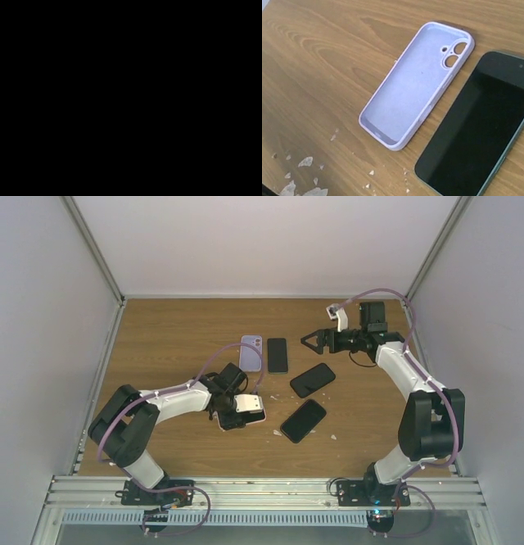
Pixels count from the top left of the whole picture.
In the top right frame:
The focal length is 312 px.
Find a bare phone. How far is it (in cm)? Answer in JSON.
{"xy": [482, 126], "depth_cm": 28.3}
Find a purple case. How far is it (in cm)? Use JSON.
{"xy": [417, 84], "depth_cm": 35.1}
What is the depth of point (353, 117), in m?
0.396
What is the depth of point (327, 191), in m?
0.371
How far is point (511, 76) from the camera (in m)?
0.285
